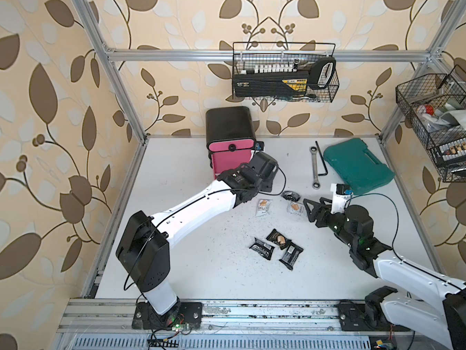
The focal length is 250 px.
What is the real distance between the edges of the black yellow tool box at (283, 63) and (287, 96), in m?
0.11
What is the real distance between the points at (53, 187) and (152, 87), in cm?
53.5
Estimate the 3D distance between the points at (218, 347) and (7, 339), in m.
0.51
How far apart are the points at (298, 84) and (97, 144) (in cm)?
73.8
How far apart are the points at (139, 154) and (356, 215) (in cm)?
99.9
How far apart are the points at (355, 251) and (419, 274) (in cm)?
15.8
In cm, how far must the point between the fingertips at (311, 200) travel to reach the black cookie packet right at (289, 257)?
20.6
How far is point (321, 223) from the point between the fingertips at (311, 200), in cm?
11.0
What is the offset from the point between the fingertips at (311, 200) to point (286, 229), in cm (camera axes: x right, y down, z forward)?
-7.2, 11.8, 8.2
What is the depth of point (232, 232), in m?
0.93
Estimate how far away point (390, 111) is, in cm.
114.9
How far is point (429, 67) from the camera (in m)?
0.93
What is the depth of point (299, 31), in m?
0.88
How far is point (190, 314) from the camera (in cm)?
75.3
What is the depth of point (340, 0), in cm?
81.1
